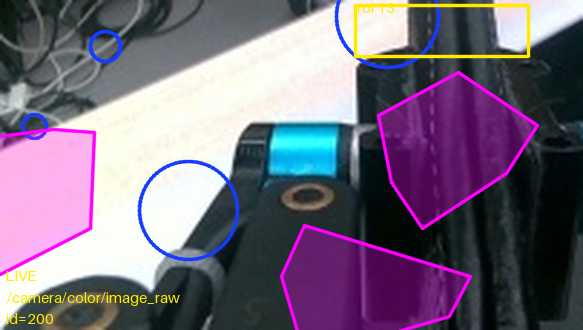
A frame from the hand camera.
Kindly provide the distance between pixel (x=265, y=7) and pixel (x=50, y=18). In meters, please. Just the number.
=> 0.47
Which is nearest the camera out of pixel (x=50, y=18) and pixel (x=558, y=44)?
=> pixel (x=558, y=44)
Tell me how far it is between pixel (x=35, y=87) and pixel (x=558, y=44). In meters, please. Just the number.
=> 1.25
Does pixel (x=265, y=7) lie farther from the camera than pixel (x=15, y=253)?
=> yes
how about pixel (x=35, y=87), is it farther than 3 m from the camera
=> no
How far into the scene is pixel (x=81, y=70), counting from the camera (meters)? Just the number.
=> 1.27
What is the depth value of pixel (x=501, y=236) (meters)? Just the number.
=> 0.08
